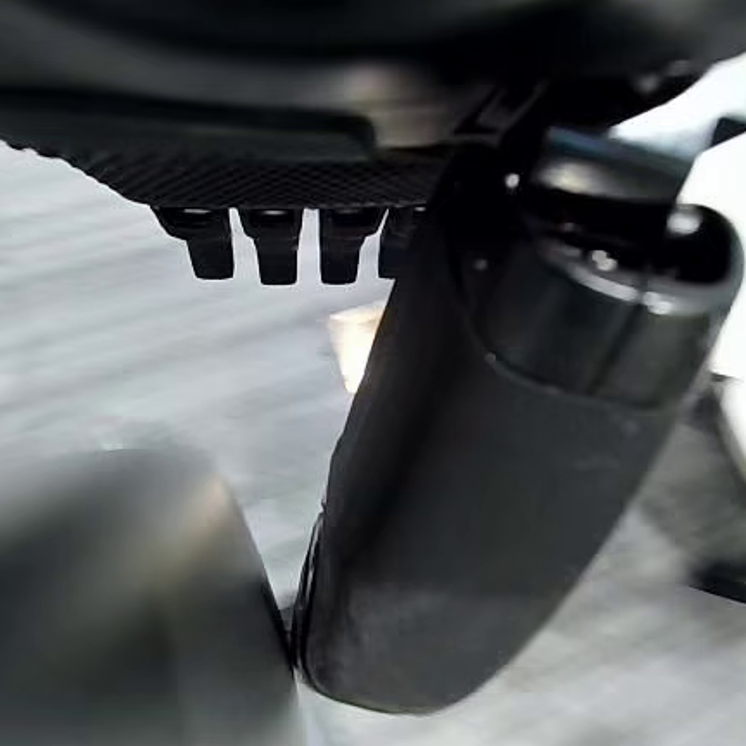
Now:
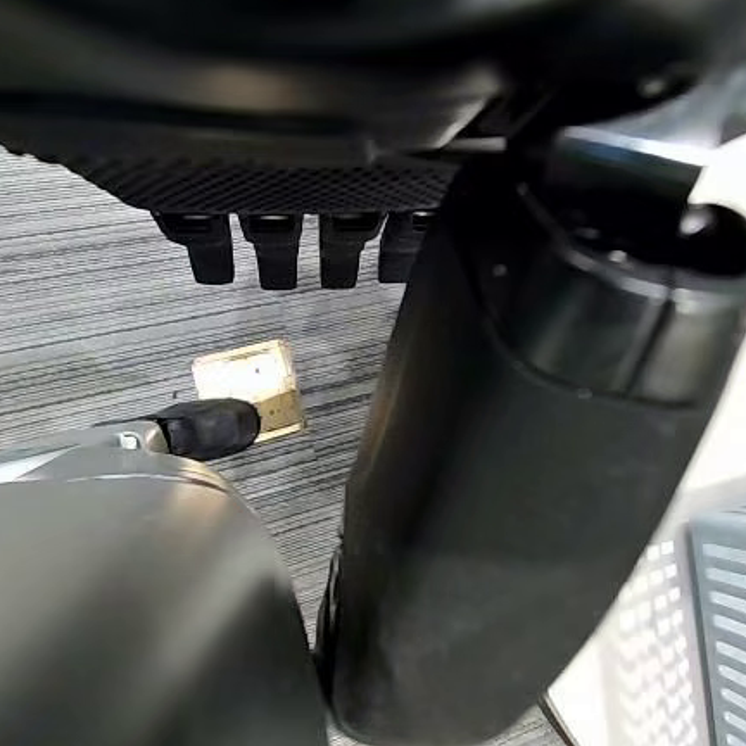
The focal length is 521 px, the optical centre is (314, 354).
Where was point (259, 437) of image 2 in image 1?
hidden
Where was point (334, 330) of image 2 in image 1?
hidden
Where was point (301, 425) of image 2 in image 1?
hidden
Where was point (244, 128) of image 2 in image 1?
on the gripper
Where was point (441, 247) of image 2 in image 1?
on the gripper
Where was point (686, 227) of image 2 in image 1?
on the gripper
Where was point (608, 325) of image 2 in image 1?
on the gripper
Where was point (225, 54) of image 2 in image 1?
on the gripper
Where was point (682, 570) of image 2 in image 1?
out of view
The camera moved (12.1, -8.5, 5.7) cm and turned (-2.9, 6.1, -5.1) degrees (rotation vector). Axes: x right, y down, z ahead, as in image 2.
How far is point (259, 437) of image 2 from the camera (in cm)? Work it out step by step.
Match in image 1: hidden, so can't triangulate
Depth ≈ 61.9 cm
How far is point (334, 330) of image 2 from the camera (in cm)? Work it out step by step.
Match in image 1: hidden, so can't triangulate
Depth ≈ 65.4 cm
